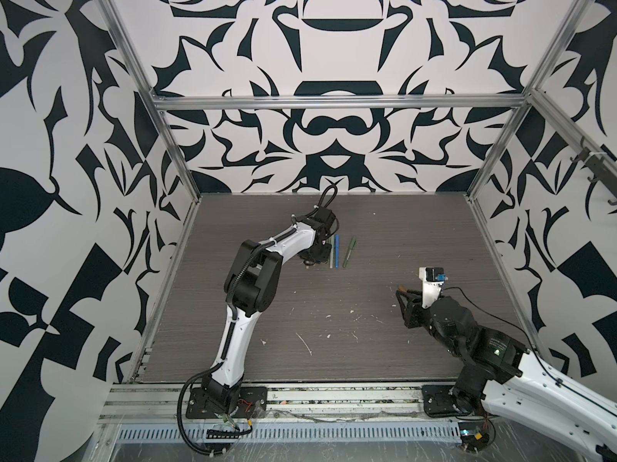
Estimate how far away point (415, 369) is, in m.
0.811
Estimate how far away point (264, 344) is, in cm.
84.9
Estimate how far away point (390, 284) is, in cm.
97.5
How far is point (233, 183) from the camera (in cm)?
125.7
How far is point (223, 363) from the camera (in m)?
0.627
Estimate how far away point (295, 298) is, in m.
0.946
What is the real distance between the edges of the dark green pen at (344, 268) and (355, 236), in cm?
13.1
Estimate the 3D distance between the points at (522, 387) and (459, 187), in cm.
93.4
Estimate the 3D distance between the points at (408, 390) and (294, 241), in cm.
50.6
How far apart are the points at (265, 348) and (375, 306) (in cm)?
35.4
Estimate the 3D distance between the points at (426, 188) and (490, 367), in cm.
90.1
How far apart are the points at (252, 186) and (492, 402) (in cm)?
106.9
